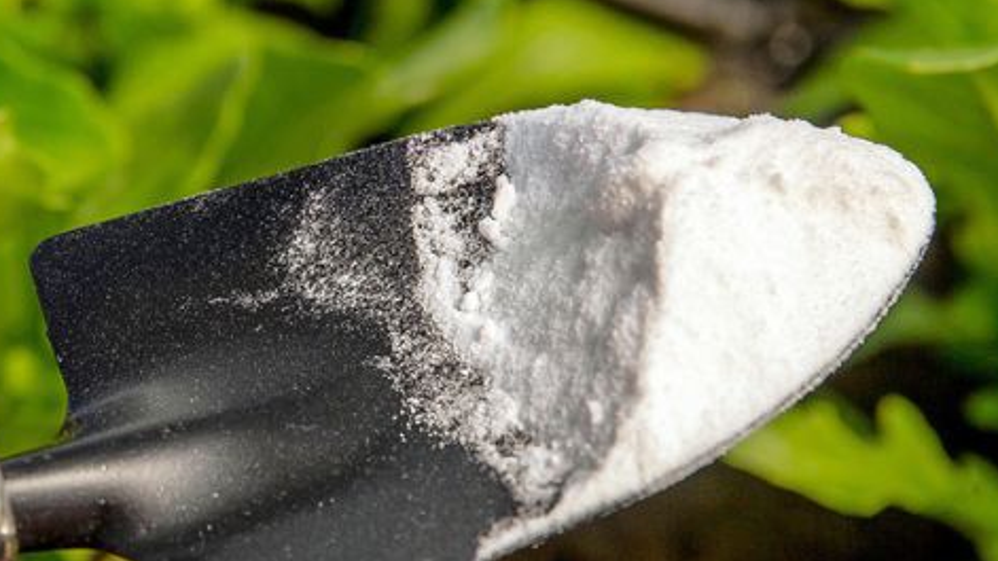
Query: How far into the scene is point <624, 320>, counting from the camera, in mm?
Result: I'd say 333 millimeters.
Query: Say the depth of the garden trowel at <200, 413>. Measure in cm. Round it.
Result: It's 35 centimeters away.
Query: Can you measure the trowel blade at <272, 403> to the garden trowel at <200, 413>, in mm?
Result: Approximately 8 millimeters.
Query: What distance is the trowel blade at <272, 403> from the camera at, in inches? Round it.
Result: Its depth is about 14 inches.
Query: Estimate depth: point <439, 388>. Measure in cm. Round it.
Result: Looks like 35 centimeters.
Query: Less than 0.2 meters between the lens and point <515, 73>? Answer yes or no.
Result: no
